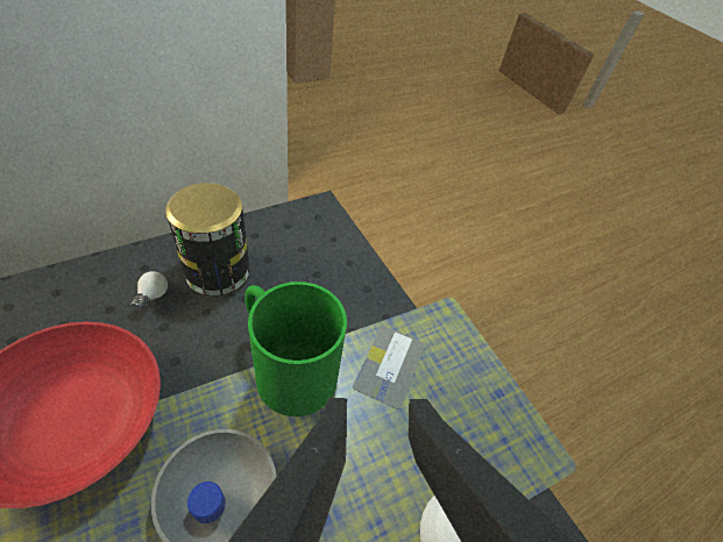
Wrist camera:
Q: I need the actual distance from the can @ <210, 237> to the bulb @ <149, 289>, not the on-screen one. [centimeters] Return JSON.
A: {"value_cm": 10.4}
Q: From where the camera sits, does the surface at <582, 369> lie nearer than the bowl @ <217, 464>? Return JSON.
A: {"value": false}
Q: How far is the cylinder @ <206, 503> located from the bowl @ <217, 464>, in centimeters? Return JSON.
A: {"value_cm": 4.2}
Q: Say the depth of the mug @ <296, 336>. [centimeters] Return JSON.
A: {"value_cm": 47.0}
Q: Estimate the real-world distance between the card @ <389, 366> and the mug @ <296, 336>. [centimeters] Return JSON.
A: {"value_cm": 10.5}
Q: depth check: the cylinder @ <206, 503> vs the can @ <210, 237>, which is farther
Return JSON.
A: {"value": "can"}
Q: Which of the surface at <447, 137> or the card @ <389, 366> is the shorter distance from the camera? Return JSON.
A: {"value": "card @ <389, 366>"}
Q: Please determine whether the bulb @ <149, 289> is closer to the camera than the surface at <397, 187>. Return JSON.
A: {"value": true}
